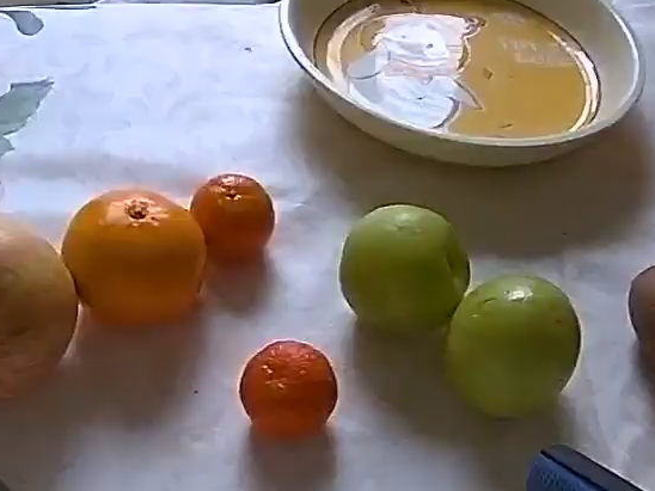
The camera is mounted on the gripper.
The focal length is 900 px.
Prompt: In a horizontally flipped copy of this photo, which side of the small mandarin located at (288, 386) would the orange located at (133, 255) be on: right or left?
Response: Right.

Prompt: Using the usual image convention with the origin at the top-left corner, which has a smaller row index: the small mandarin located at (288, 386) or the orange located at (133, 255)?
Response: The orange.

